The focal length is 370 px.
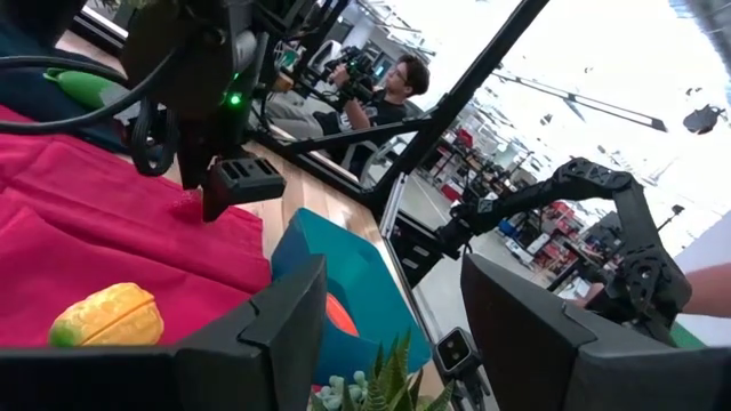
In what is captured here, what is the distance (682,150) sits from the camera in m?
3.355

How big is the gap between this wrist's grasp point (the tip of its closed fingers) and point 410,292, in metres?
0.516

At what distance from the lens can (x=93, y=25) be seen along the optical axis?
0.611 metres

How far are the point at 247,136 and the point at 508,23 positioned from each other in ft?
2.017

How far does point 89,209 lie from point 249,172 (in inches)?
5.57

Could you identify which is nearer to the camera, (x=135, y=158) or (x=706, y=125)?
(x=135, y=158)

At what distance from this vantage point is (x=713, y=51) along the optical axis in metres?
2.654

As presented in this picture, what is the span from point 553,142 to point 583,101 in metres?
0.488

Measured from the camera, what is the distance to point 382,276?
0.450 m

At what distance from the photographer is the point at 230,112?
0.311 meters

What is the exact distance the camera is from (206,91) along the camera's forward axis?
0.746 feet

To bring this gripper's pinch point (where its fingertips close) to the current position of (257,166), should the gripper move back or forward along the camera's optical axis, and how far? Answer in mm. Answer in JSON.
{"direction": "forward", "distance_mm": 206}

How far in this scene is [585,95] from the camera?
3781mm

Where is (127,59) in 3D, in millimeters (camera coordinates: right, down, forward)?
(-139, -87, 213)

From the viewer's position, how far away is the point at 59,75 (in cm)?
38.2

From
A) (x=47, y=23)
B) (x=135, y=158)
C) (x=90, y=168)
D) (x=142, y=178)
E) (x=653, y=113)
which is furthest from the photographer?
(x=653, y=113)

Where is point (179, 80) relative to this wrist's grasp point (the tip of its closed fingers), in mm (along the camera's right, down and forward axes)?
(-123, -97, 112)

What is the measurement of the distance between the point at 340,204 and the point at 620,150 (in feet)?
13.204

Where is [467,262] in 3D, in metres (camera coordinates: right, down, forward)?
(0.028, 0.015, 0.103)

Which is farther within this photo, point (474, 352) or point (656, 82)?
point (656, 82)

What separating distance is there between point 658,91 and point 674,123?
0.319 meters

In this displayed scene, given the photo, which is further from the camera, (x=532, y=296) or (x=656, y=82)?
(x=656, y=82)

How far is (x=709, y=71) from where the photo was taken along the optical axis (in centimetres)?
281.2

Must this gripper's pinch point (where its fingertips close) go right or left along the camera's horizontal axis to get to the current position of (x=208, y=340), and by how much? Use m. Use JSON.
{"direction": "left", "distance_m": 0.035}

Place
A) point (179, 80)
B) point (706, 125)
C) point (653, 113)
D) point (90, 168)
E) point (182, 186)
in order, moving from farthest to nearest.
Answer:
point (653, 113) > point (706, 125) > point (182, 186) > point (90, 168) > point (179, 80)

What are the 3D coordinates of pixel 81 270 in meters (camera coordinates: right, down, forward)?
(-0.198, 0.042, 0.254)

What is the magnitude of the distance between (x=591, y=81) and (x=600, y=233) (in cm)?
153.3
